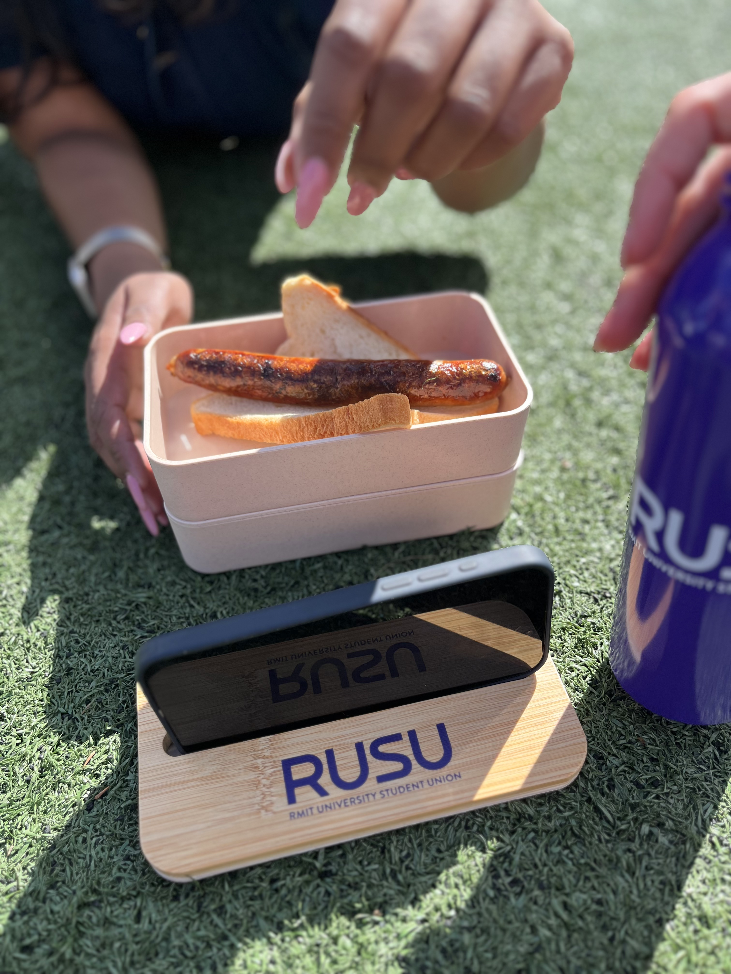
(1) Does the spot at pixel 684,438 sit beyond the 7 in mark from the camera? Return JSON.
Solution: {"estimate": true}
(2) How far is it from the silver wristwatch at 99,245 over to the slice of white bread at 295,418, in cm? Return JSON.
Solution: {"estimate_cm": 23}
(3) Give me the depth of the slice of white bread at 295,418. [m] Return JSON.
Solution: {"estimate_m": 0.39}
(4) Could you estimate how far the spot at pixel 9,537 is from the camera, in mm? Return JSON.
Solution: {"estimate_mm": 444}
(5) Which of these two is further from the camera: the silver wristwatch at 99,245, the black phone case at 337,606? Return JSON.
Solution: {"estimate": "silver wristwatch"}
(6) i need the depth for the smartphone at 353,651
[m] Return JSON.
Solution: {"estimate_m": 0.35}
